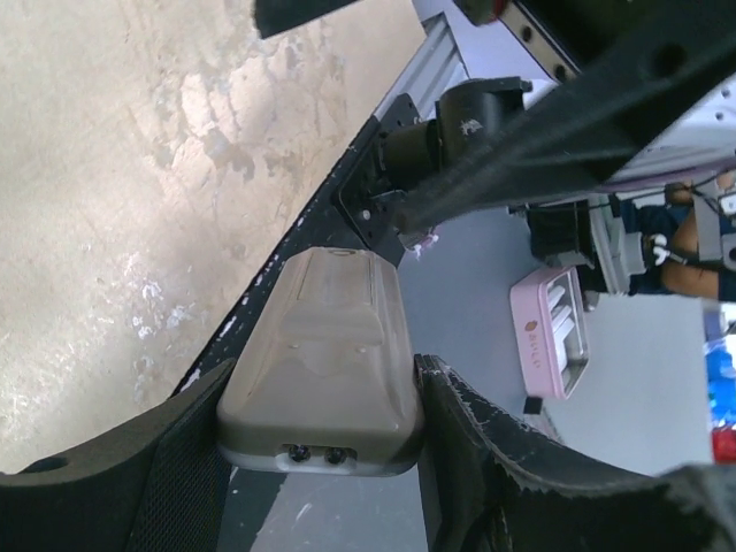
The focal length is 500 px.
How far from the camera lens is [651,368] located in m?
2.672

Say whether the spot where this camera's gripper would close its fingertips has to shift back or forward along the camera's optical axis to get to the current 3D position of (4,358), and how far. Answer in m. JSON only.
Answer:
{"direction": "forward", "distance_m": 0.085}

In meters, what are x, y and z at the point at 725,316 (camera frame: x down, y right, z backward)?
(0.247, 2.159, -2.986)

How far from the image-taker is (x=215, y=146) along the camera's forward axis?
350 mm

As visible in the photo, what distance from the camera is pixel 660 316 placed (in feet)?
9.564

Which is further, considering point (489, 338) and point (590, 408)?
point (590, 408)

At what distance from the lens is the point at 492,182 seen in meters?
0.146

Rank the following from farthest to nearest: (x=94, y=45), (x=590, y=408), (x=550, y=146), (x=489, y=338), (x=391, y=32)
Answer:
(x=590, y=408) → (x=489, y=338) → (x=391, y=32) → (x=94, y=45) → (x=550, y=146)

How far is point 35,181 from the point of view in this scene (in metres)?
0.252

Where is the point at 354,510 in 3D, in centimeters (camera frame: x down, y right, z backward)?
(20.2, -1.2, -42.3)

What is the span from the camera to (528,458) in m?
0.074

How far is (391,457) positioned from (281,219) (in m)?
0.310

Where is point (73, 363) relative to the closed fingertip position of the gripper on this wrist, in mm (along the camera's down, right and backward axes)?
(21, -147, -110)

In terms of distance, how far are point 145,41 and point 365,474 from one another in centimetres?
31.5

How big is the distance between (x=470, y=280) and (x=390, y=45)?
0.309 meters

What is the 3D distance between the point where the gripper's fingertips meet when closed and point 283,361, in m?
0.030

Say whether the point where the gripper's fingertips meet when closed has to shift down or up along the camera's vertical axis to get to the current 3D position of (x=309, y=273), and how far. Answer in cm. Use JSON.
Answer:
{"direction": "up", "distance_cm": 2.7}

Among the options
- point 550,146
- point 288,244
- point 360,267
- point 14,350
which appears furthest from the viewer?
point 288,244

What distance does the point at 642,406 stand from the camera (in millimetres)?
2518

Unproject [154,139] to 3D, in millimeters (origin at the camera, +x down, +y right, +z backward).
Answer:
(-86, -135, -310)

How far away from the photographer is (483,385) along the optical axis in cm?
66.2

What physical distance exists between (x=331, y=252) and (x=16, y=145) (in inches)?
7.07

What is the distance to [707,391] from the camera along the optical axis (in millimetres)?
2504

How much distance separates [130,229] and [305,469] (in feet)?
0.772

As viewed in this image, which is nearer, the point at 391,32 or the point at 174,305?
the point at 174,305

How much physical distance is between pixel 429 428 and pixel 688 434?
110.63 inches

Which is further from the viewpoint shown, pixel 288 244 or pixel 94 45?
pixel 288 244
